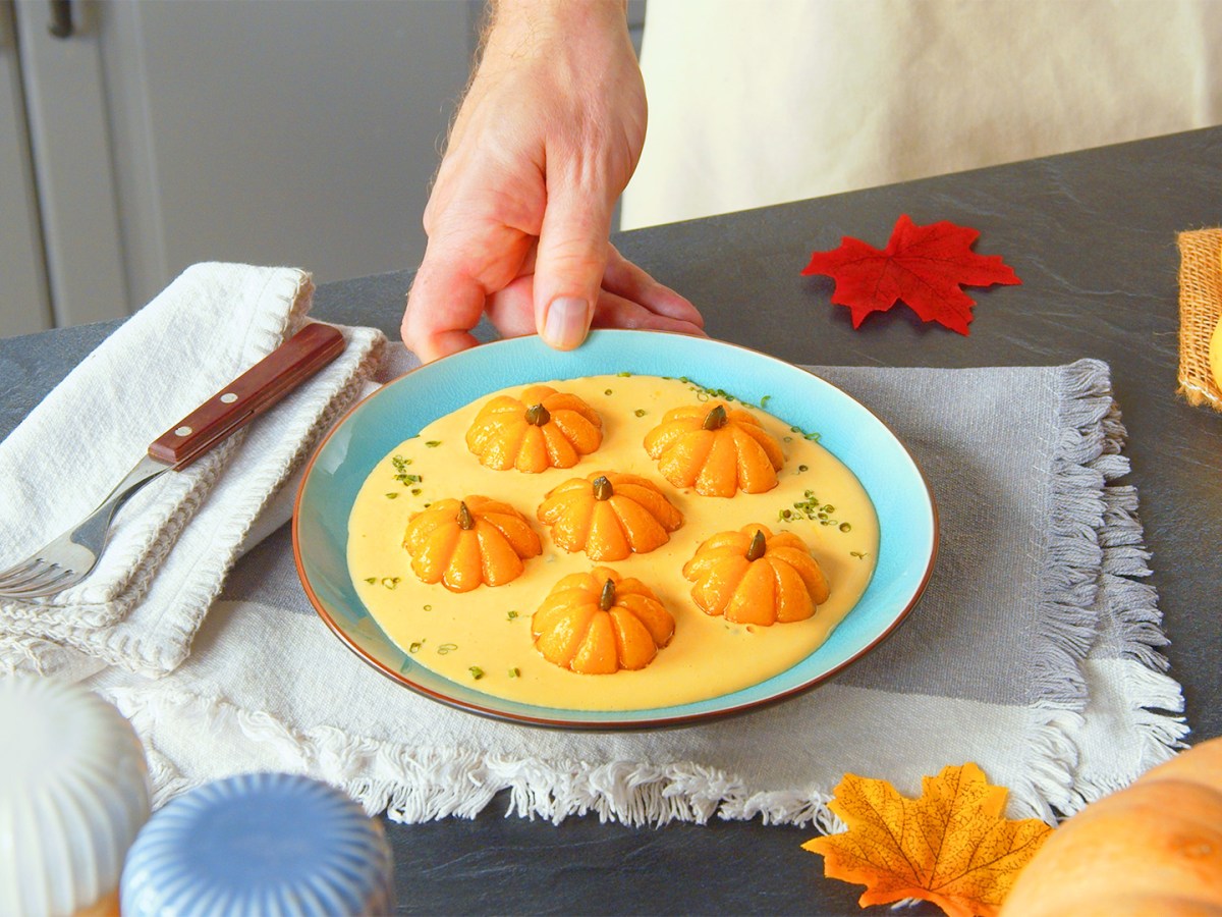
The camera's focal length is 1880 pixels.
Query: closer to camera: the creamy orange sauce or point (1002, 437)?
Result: the creamy orange sauce
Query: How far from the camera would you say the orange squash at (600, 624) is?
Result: 69.5 cm
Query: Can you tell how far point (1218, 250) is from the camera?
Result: 97.3 cm
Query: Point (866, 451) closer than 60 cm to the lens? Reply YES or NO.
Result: NO
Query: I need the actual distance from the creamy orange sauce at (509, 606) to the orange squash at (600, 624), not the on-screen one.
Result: 5.1 cm
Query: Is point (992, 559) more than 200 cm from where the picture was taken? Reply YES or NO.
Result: NO
